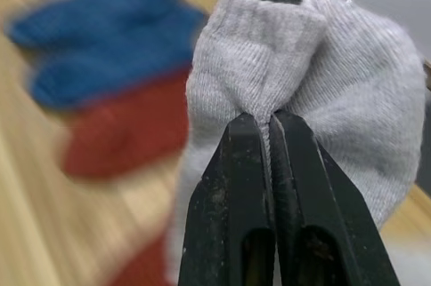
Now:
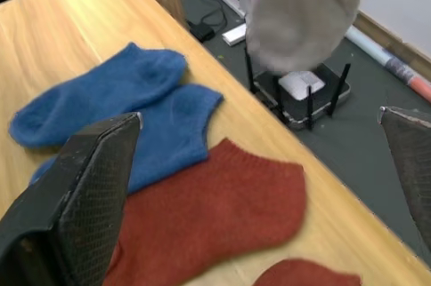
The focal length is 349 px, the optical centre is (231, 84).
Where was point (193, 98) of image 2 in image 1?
[187, 16]
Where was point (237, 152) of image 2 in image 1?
hidden
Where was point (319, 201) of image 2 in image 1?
hidden
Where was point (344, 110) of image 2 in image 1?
hidden
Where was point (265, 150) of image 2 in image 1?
hidden
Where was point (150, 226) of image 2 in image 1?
[149, 116]
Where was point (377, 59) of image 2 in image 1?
hidden
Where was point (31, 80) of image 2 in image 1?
out of view
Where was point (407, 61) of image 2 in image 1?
hidden
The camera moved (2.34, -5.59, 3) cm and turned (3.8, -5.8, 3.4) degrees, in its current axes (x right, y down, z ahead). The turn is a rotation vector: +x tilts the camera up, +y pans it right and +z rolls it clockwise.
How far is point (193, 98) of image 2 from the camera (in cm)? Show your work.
Match in image 1: (187, 16)
Lens distortion: small
Corrected for the turn = (187, 16) rotated by (-3.8, 5.8, -3.4) degrees = (220, 42)
Shift in y = 42 − 98 = -56 px
Pixels from centre = 42 − 84 = -42 px
Depth = (focal length × move down − pixels from centre × move ahead) / shift = (349 × (-5.59) − (-42) × 3) / (-56) = (-1950.91 − (-126)) / (-56) = -1824.91 / (-56) = 32.6 cm
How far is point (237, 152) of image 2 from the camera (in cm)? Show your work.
Match in image 1: hidden, so can't triangulate
Depth ≈ 28.4 cm
